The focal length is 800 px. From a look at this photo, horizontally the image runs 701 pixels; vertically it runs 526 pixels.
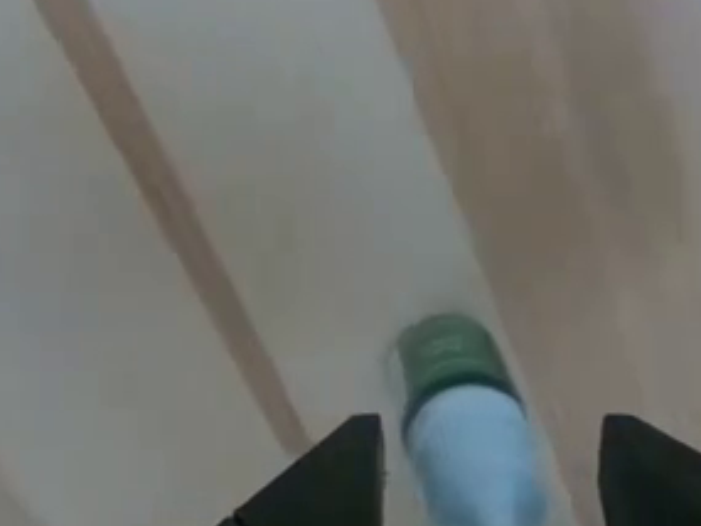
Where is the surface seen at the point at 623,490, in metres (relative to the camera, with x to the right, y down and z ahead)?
(0.033, 0.027, 0.092)

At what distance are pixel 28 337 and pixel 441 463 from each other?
74 mm

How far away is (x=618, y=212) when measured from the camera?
130mm

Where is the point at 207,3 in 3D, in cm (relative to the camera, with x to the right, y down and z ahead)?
(-2.0, -3.7, 11.8)

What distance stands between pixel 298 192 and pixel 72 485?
0.069 meters

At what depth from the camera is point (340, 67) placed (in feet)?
0.397

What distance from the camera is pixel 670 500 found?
79mm

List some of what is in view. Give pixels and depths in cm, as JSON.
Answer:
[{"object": "loose food coloring bottle", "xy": [463, 441], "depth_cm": 11.0}]

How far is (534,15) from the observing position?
119mm

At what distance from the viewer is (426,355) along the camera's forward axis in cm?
12.9

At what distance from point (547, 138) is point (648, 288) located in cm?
3.3

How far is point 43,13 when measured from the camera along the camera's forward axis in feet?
0.391

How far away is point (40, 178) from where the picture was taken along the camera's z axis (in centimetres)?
12.8

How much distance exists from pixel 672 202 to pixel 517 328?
3.3cm

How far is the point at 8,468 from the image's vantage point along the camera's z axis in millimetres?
145
